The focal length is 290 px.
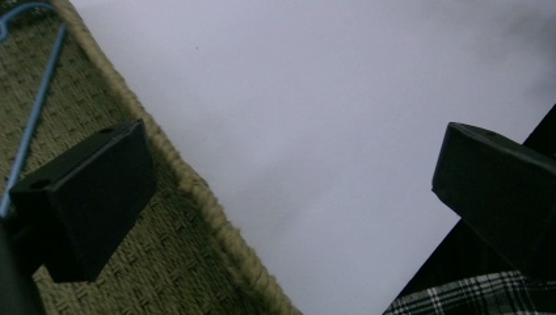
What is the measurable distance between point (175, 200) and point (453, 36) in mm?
367

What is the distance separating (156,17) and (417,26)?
309 millimetres

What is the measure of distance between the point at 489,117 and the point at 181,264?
1.027 ft

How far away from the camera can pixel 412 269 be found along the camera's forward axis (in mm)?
202

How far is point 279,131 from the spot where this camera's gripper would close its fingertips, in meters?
0.14

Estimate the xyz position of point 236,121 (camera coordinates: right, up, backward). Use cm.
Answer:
(-3.7, 3.2, -25.2)

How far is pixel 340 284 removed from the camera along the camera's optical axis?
192mm

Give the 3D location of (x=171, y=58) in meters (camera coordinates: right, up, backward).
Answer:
(-0.107, 0.099, -0.283)

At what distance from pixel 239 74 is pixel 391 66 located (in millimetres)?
164

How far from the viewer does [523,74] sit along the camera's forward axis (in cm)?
32.3

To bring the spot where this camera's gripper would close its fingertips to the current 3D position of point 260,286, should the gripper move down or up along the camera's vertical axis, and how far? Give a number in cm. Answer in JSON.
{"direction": "down", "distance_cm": 3.9}

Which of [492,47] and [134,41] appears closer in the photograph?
[134,41]

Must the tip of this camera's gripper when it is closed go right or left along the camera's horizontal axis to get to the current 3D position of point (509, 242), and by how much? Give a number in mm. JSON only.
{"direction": "right", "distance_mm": 53}

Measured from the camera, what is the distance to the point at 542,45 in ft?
1.16

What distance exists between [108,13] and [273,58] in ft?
0.62

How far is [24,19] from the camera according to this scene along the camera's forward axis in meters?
0.29

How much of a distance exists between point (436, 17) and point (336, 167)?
273 mm

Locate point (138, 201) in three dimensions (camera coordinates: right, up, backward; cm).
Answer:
(-4.0, -1.2, -8.1)

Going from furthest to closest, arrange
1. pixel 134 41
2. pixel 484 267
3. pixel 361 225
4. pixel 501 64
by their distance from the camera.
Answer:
pixel 501 64 > pixel 134 41 > pixel 484 267 > pixel 361 225

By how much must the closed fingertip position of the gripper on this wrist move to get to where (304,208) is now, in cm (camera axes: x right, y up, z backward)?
(1.6, -4.3, -10.9)

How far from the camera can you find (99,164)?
6.6cm

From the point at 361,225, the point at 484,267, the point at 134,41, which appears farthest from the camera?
the point at 134,41

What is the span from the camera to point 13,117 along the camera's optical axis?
23.5 centimetres

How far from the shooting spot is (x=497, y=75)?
1.042 ft

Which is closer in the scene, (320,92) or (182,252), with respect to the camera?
(182,252)

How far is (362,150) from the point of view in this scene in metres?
0.25

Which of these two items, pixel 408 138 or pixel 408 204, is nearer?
pixel 408 204
